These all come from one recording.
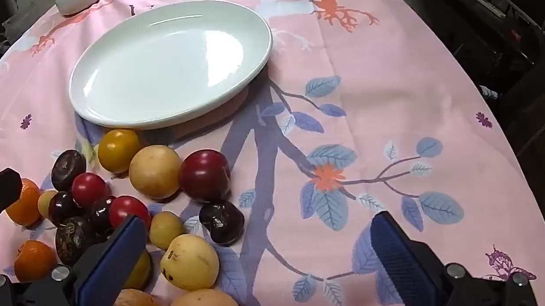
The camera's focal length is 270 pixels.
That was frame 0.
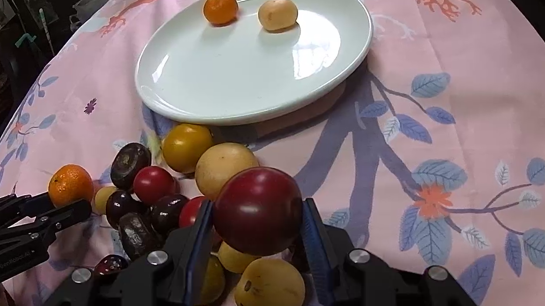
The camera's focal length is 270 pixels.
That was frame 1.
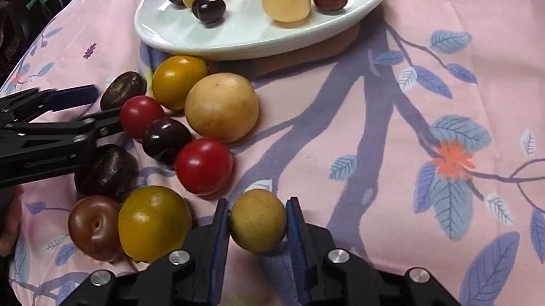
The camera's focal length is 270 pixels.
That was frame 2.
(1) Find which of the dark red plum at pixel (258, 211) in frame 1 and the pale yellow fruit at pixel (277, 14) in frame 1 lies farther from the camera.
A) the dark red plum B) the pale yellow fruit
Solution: B
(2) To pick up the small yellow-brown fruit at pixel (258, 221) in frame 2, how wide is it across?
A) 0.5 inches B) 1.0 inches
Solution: B
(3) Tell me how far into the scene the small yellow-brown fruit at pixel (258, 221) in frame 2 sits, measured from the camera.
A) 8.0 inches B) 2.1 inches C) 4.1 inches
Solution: C
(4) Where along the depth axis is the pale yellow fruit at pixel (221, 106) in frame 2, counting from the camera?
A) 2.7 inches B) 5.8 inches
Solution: B
